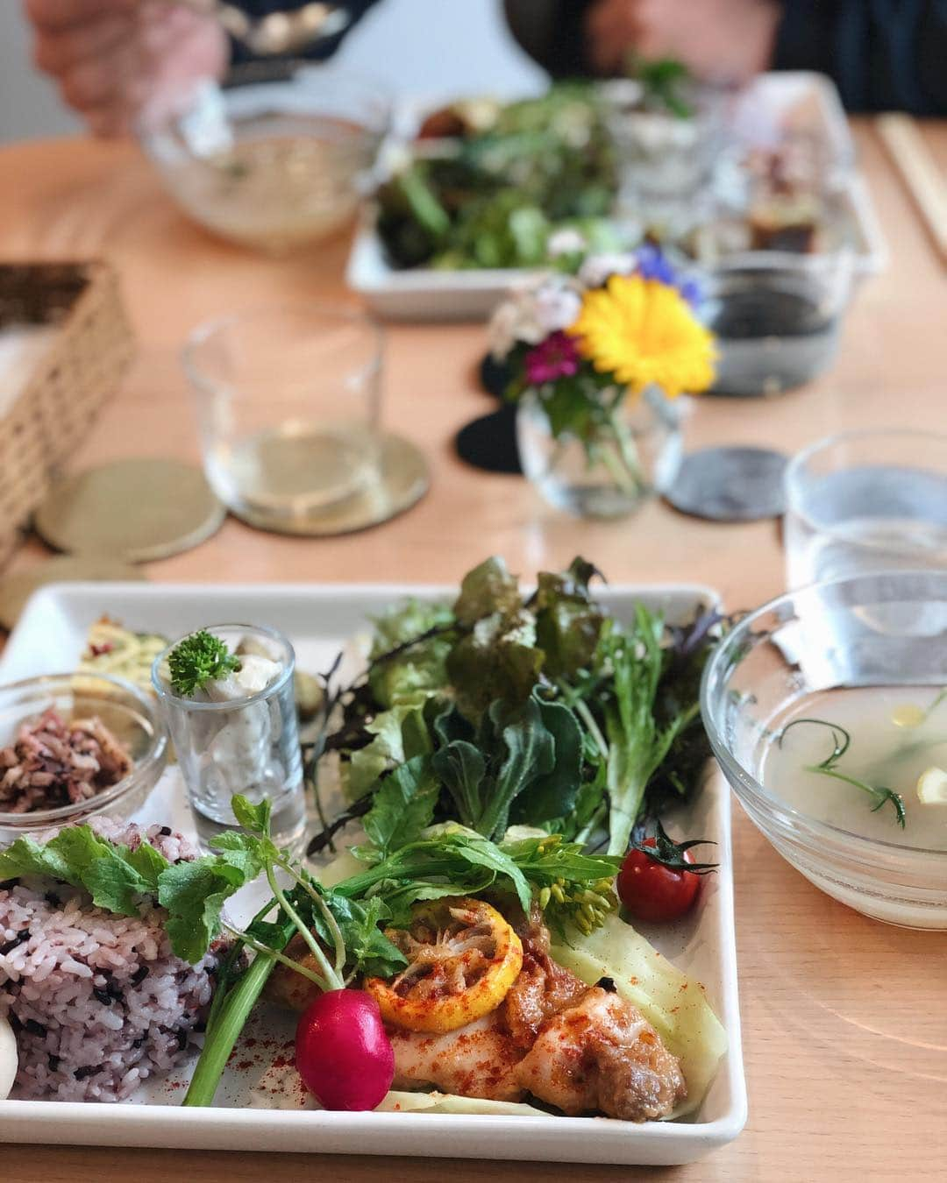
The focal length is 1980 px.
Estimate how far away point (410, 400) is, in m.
0.850
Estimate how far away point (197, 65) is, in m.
1.037
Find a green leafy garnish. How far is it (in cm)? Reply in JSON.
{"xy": [526, 710], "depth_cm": 58.4}
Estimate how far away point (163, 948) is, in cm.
52.7
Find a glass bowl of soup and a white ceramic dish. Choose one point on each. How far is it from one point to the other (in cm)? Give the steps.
Glass bowl of soup: pixel (270, 151), depth ≈ 97.6 cm
White ceramic dish: pixel (487, 289), depth ≈ 89.4 cm
Gap across the image ≈ 13.4 cm
Depth gap = 97.6 - 89.4 = 8.2 cm
Distance = sqrt(gap across the image^2 + depth gap^2) = sqrt(13.4^2 + 8.2^2) = 15.7 cm
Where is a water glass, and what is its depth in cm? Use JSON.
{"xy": [239, 740], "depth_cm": 57.7}
